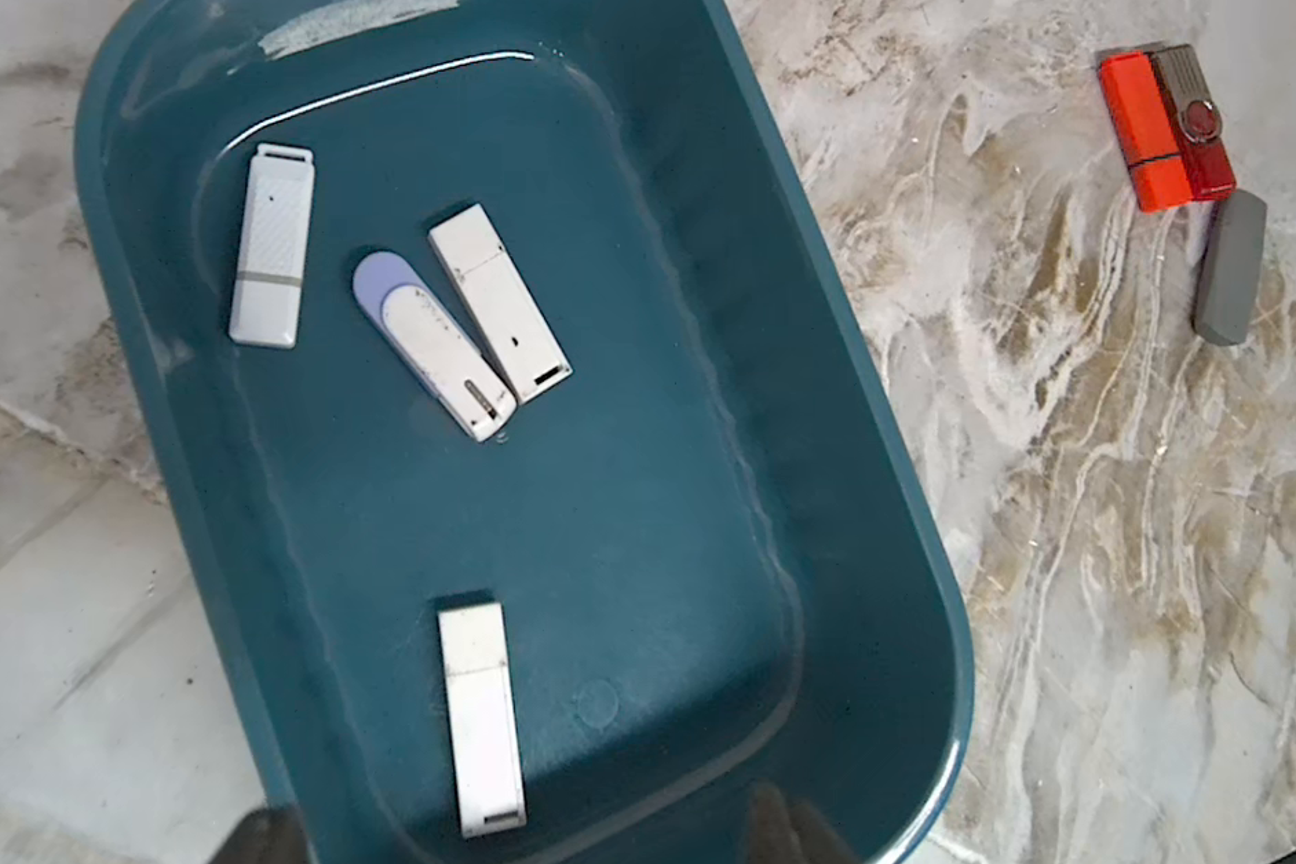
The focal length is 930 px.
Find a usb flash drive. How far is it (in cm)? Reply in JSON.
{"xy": [470, 248], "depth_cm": 27.5}
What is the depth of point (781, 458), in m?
0.275
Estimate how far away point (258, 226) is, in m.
0.262
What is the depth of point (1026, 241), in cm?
32.5
